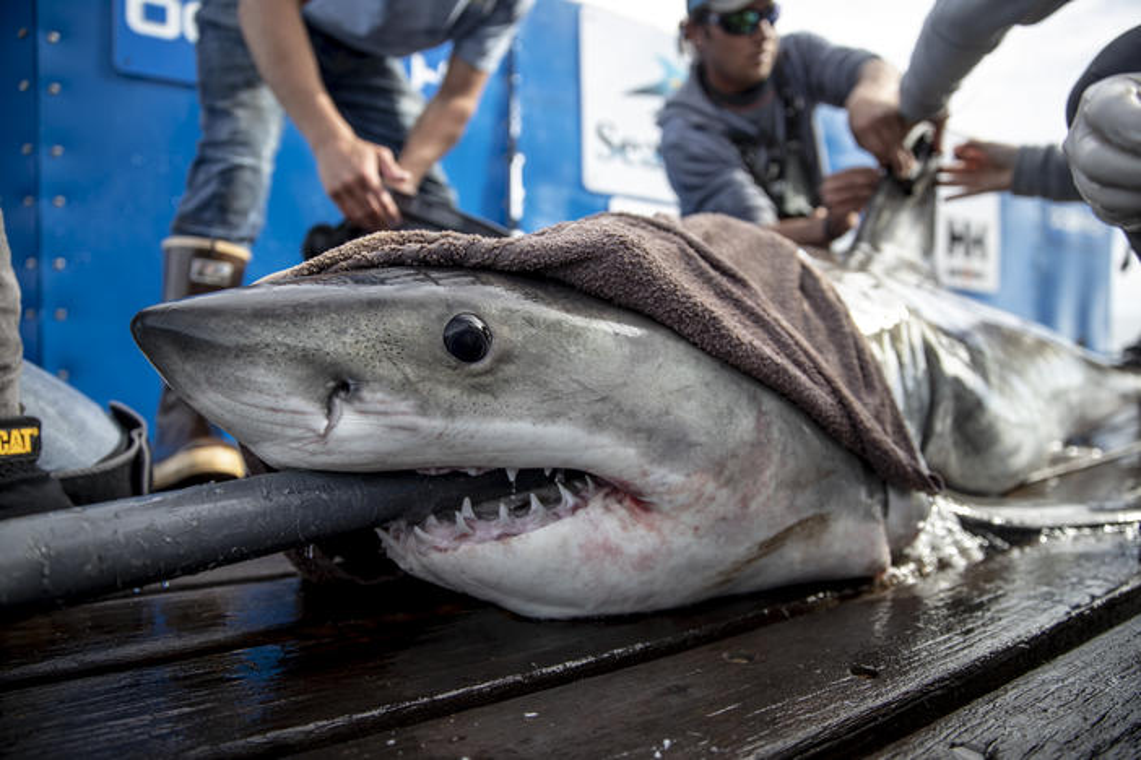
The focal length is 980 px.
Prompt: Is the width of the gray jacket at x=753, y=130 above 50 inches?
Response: No

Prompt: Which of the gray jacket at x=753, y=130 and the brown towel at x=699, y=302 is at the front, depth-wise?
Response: The brown towel

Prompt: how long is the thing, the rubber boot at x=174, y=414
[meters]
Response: About 0.363 meters

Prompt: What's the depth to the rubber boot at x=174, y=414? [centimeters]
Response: About 143.5 centimeters

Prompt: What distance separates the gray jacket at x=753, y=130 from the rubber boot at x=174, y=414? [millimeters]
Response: About 1398 millimeters

